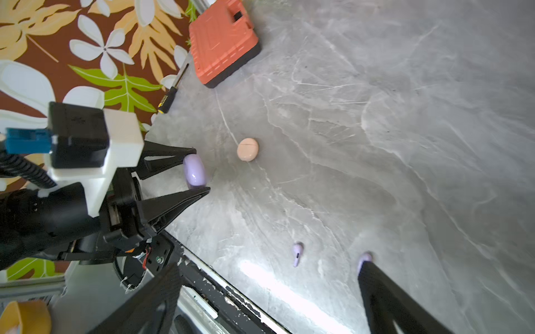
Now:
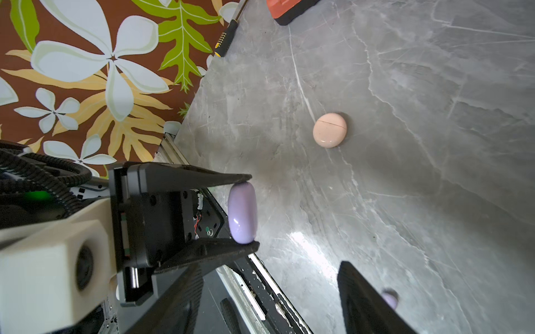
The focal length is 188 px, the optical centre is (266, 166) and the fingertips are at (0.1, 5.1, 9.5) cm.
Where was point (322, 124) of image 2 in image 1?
[242, 146]
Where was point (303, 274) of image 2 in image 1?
[243, 260]
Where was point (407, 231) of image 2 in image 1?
[300, 200]
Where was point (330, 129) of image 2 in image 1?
[247, 147]
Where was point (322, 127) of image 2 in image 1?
[242, 147]
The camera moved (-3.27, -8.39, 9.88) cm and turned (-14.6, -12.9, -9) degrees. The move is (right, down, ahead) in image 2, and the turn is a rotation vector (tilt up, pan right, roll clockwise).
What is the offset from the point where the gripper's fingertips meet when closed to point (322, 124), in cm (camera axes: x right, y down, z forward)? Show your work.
In image 1: (242, 146)
Lens distortion: small
Corrected for the turn = (242, 146) rotated by (14.6, 12.9, 9) degrees = (292, 95)
Parallax in x = 292 - 322 = -30 px
Pixels from centre = 292 - 266 = 26 px
Depth = (focal length · move right - pixels from centre · move ahead) / parallax = (188 · (-3.27) - 26 · 9.88) / (-30) = (-614.76 - 256.88) / (-30) = -871.64 / (-30) = 29.1 cm
Right of the camera ≈ 8.7 cm
Down from the camera ≈ -6.1 cm
Offset = (right, down, depth) - fingertips = (8.7, -6.1, 29.1) - (0.1, 5.1, 9.5) = (8.6, -11.2, 19.6) cm
Between the fingers? no
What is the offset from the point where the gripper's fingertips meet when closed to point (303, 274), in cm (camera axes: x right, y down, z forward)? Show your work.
In image 1: (243, 260)
Lens distortion: small
Corrected for the turn = (243, 260) rotated by (14.6, 12.9, 9) degrees = (276, 204)
Parallax in y = 204 - 274 = -70 px
Pixels from centre = 204 - 166 = 38 px
Depth = (focal length · move down - pixels from centre · move ahead) / parallax = (188 · (-8.39) - 38 · 9.88) / (-70) = (-1577.32 - 375.44) / (-70) = -1952.76 / (-70) = 27.9 cm
Right of the camera ≈ 5.6 cm
Down from the camera ≈ 14.9 cm
Offset = (right, down, depth) - fingertips = (5.6, 14.9, 27.9) - (0.1, 5.1, 9.5) = (5.5, 9.8, 18.4) cm
Between the fingers? no
